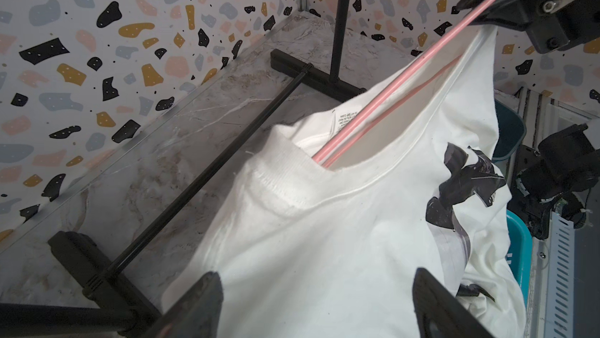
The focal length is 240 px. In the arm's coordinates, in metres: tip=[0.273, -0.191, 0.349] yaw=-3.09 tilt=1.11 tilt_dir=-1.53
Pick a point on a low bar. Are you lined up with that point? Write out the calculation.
Low bar: pixel (210, 171)
Spot straight below the gripper: (311, 323)
Gap right in the picture ≈ -0.200 m
Gap up in the picture ≈ 0.229 m
Picture right, in the arm's axes = (cos(yaw), sin(yaw)) = (cos(-3.09), sin(-3.09)) = (-0.999, -0.052)
Picture up, in the arm's axes = (-sin(yaw), cos(yaw)) = (0.052, -0.999)
Move = gap right × picture right + gap up × picture up = -0.200 × (-0.999, -0.052) + 0.229 × (0.052, -0.999) = (0.212, -0.218) m
Target = tip + move = (0.273, -0.191) + (0.212, -0.218) = (0.485, -0.409) m
Distance to move = √(0.212² + (-0.218)²) = 0.304 m
Lined up (within 0.02 m)? 0.304 ≥ 0.02, so no
